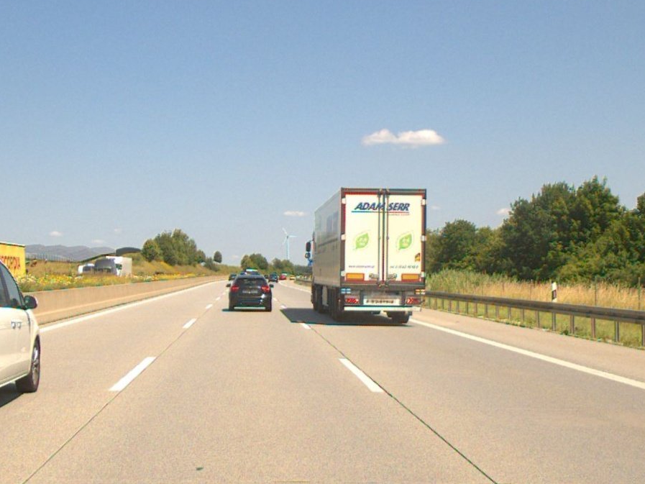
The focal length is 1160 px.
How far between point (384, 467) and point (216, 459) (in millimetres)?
1355

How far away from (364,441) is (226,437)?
4.16 ft

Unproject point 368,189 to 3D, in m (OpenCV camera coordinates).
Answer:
(1.35, -1.48, 34.54)

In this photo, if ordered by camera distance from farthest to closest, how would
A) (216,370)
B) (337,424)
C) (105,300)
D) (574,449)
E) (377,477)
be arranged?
(105,300) > (216,370) > (337,424) > (574,449) > (377,477)

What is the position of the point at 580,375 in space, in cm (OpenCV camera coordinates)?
(400, 197, 1820)

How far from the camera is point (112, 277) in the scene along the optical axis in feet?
178

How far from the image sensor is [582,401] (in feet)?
46.6

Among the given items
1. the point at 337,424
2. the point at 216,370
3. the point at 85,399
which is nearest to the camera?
the point at 337,424

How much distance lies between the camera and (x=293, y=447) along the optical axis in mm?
10109

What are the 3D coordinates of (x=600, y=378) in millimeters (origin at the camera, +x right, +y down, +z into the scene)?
(4131, 1942, 17438)

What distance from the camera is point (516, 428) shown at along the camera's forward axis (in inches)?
457

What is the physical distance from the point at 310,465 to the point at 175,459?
109 cm

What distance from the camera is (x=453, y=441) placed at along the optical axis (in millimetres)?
10577

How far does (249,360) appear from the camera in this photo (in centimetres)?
2011

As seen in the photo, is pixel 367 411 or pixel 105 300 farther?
pixel 105 300

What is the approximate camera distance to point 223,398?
45.7 ft

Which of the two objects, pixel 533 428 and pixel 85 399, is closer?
pixel 533 428

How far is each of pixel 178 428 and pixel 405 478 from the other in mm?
3332

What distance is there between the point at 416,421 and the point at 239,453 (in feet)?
9.43

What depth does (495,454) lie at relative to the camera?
32.9ft

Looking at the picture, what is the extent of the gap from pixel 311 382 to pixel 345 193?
1823 cm

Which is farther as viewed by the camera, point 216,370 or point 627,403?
point 216,370

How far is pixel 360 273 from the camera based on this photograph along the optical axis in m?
34.4
